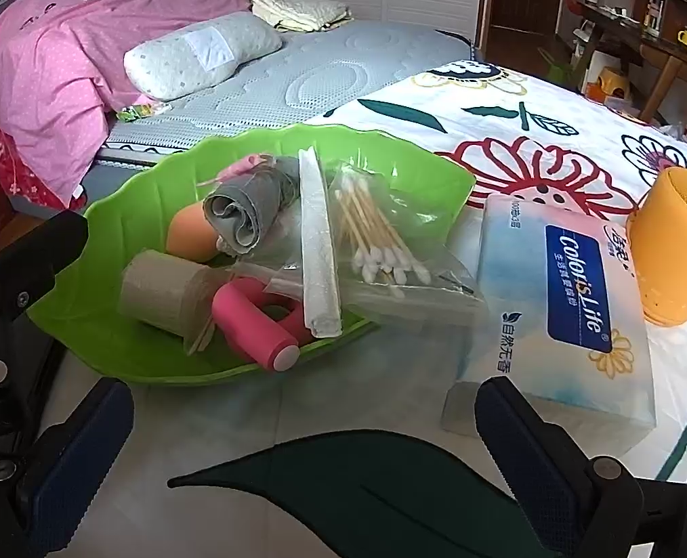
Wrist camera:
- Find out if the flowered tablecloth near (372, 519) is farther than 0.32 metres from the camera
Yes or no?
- No
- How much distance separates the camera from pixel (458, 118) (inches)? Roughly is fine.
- ~15 inches
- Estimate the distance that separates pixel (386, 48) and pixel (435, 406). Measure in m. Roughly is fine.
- ~1.85 metres
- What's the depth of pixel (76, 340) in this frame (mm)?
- ~161 millimetres
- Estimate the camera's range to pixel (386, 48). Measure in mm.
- ~1671 millimetres
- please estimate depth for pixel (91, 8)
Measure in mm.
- ~986 millimetres
